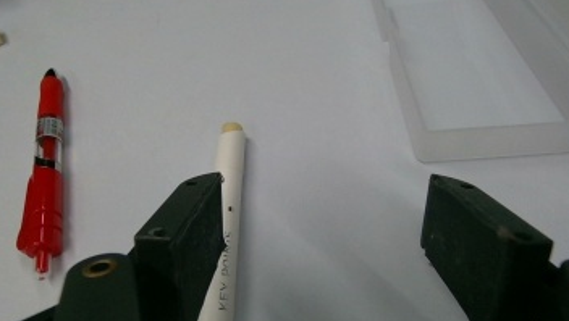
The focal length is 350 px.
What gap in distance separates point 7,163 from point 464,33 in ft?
0.857

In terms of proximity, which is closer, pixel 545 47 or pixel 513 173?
pixel 513 173

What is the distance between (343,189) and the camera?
14.6 centimetres

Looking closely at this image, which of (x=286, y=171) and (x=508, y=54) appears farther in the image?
(x=508, y=54)

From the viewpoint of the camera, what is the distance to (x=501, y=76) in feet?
0.578

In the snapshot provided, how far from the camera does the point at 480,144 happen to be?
14.1 centimetres

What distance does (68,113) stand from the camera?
0.205 meters

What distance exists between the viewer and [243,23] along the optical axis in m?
0.243

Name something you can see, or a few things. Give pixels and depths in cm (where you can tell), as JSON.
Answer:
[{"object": "red pen", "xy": [46, 175], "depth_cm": 16.2}, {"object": "white pen", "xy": [231, 244]}, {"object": "clear plastic case", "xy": [490, 83]}]

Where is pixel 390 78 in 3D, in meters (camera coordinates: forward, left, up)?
(0.187, -0.056, 0.044)

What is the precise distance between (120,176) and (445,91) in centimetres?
16.4

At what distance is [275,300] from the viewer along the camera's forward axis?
120 mm

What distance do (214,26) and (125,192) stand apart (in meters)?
0.139

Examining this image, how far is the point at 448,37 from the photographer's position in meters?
0.202

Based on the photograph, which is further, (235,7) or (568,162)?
(235,7)

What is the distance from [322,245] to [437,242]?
0.162 feet

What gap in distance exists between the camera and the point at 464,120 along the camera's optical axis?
161mm

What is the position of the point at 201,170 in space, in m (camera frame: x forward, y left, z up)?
(0.164, 0.038, -0.005)
